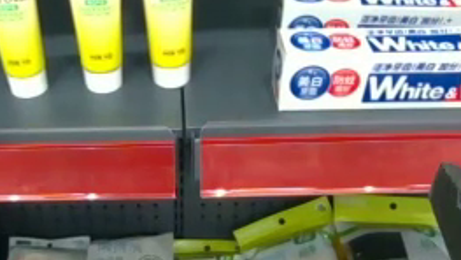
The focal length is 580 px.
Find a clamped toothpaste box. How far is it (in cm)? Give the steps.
Position in the image: (358, 69)
Edges: (444, 28), (444, 105)
Size in the image = 105 - 28 = 77 px
Actual size ≈ 5.1 cm
Distance from the camera = focal length · actual size / size in the image = 580 · 5.1 / 77 = 38.4 cm
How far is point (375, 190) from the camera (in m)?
0.389
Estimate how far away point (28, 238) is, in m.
0.855
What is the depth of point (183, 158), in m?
0.393
